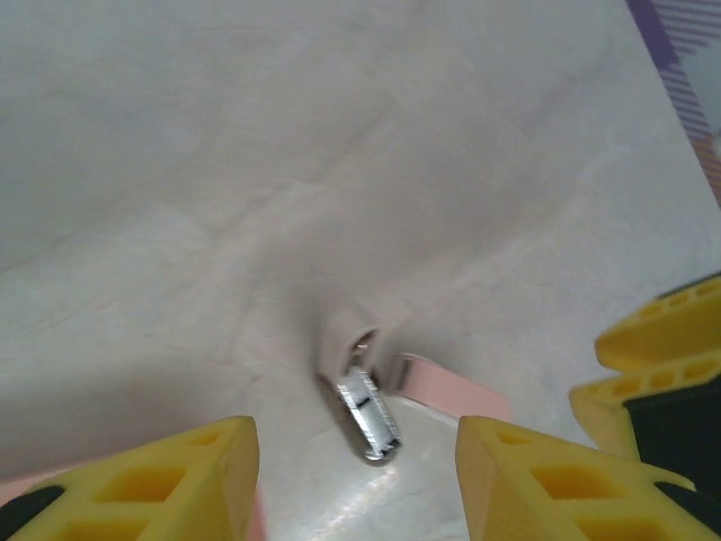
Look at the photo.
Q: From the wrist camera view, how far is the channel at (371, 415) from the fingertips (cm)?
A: Around 15.4 cm, I'd say.
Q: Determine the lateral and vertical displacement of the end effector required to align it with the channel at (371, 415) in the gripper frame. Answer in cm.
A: Shift 0.9 cm to the right and 10.3 cm down.
